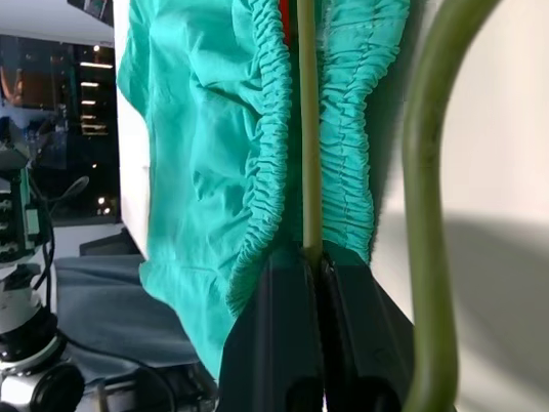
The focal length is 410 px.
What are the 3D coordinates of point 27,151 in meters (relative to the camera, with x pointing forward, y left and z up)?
(0.332, 0.206, 0.046)

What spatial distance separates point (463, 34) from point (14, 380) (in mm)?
487

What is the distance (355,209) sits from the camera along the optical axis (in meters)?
0.11

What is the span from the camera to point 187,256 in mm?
237

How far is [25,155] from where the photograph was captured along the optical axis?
32.9 centimetres

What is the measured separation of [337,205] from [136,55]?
0.25m

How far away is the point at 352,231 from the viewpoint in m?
0.11

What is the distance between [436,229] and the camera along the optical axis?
5.7 centimetres

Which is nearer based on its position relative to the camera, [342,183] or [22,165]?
[342,183]

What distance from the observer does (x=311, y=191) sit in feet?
0.28

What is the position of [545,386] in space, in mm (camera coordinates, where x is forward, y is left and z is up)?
(91, -62, -41)

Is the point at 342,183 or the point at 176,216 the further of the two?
the point at 176,216

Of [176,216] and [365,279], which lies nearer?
[365,279]

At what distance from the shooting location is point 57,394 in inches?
16.00

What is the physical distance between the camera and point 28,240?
35.9cm

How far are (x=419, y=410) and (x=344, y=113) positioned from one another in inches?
2.86

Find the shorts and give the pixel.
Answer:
[201,125]

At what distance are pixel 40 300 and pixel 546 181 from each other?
0.45 metres
